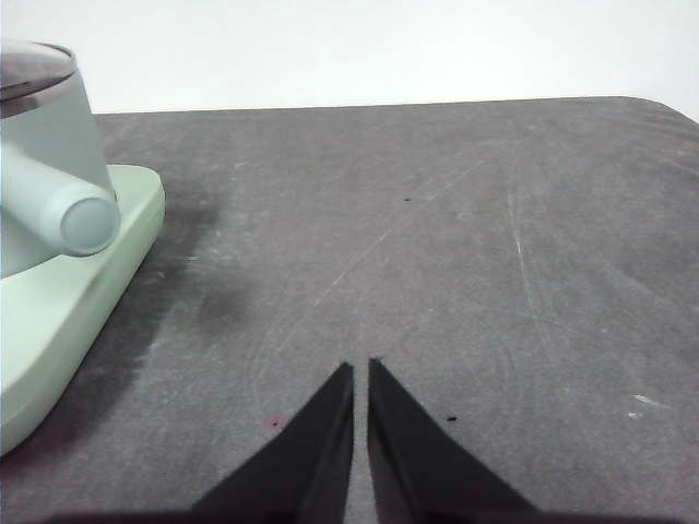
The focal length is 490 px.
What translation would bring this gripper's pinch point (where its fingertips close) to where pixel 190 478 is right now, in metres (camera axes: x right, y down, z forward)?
(-0.077, 0.070, 0.103)

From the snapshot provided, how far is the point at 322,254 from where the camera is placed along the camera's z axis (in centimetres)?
37.7

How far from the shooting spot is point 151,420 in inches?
9.94

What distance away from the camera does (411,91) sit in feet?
2.231

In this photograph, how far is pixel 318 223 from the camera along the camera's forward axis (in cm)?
41.8

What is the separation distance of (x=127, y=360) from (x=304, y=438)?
0.240 metres

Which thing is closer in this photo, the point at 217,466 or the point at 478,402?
the point at 217,466

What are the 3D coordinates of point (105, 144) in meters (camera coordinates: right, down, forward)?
(-0.296, -0.136, 0.579)

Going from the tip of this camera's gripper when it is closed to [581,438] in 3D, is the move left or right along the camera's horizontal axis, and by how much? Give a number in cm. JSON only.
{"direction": "right", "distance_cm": 10.7}

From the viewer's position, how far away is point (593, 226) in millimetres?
404

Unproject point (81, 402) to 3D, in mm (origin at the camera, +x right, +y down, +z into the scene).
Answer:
(-147, 76, 263)

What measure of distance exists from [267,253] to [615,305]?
9.72 inches

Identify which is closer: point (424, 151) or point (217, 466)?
point (217, 466)

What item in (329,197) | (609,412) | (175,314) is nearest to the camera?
(609,412)

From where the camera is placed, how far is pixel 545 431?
9.54 inches

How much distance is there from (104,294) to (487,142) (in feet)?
1.432

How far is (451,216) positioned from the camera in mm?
422

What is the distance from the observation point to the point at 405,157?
0.531 meters

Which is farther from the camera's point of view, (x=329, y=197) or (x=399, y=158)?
(x=399, y=158)

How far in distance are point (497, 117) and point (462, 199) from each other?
9.62 inches

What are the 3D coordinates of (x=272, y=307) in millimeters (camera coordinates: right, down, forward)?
(-57, 31, 326)

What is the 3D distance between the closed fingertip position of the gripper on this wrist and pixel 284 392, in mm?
155

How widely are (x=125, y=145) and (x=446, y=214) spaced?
0.388 meters

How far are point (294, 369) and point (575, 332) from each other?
170 millimetres

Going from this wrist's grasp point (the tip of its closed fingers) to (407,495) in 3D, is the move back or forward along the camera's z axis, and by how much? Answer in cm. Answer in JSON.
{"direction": "back", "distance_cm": 5.0}

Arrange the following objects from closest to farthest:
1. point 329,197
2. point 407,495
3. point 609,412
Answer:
point 407,495 < point 609,412 < point 329,197

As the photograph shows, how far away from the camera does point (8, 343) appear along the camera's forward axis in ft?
0.727
